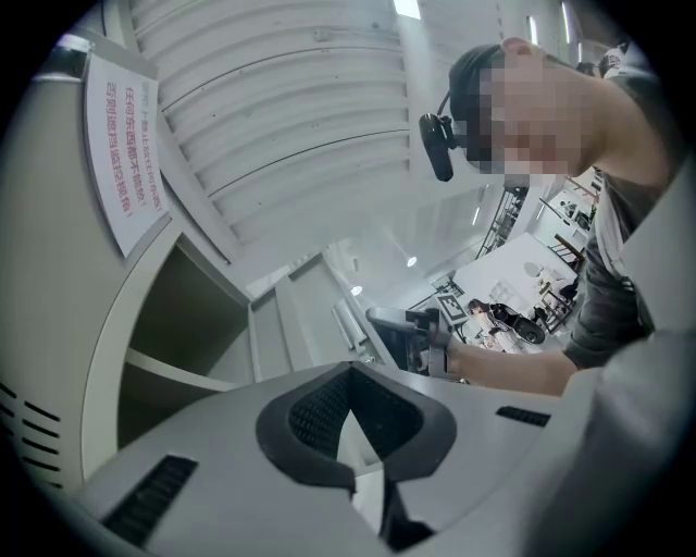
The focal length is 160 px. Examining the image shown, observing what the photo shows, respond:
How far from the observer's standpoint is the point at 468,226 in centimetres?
554.1

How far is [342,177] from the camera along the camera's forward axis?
1.294 meters

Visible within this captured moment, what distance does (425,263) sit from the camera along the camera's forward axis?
20.686 ft

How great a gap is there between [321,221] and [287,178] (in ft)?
1.549

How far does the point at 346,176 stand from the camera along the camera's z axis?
1.301 meters

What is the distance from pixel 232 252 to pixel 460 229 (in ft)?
23.383

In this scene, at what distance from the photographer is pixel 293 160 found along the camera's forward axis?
104.8 cm

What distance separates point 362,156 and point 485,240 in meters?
7.020

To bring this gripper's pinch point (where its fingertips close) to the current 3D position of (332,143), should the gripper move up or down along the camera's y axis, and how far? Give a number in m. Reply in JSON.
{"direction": "up", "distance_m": 1.137}

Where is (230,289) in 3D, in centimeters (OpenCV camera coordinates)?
(-28.4, 2.0, 35.8)

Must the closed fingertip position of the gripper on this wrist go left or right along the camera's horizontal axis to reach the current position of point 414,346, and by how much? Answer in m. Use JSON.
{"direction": "right", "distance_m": 0.113}

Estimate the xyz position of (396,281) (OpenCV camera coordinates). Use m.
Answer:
(1.986, -0.017, 6.282)

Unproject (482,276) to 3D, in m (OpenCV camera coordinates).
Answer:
(5.346, -0.189, 5.372)

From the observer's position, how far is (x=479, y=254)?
5.788m

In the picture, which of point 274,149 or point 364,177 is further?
point 364,177

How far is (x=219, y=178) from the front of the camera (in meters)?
0.905

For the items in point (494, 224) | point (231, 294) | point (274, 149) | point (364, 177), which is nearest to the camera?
point (231, 294)

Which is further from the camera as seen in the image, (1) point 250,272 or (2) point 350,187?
(2) point 350,187

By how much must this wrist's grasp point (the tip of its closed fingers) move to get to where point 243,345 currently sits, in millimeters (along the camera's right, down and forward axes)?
(-271, 111, 259)

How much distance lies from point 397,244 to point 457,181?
348.1 centimetres

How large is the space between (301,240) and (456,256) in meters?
7.304

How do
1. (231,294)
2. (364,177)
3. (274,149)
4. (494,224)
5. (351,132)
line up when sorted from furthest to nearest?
(494,224), (364,177), (351,132), (274,149), (231,294)

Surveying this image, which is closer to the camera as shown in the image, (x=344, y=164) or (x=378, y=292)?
(x=344, y=164)

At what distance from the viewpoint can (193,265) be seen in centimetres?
27.0

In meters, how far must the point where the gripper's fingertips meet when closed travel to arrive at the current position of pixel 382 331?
0.170

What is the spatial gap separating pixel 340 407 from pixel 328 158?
150.6cm

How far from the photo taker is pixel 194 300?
311 mm
